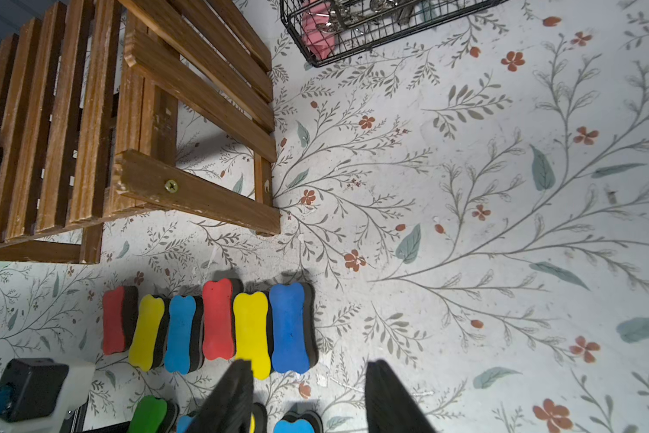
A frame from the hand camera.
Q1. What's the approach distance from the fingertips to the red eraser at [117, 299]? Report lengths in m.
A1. 0.204 m

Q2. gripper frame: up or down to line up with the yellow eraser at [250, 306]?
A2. Down

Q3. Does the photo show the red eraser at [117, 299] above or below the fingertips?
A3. Above

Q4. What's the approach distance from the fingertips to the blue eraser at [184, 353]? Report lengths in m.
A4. 0.141 m

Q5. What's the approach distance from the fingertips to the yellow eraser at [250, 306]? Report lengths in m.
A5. 0.147 m

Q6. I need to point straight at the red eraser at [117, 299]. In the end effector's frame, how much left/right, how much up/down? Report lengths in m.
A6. Left: 0.234 m, down: 0.159 m

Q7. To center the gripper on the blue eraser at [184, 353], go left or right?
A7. Left

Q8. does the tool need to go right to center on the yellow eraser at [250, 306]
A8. No

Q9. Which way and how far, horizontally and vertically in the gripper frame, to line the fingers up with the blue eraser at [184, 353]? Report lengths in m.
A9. Left: 0.131 m, down: 0.169 m

